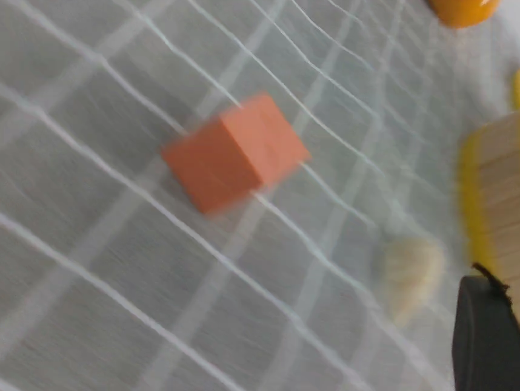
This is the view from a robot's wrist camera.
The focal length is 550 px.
> Would a 0.01 m slot accommodate the orange-red cube near (236, 154) widthwise?
No.
> From where this photo was taken, how far away is the orange-red cube near (236, 154) in m? Reply in plain English.
Its depth is about 0.200 m.
> What's the end-to-end length of the orange-red cube near (236, 154) in m? Reply in plain English.
It measures roughly 0.049 m.
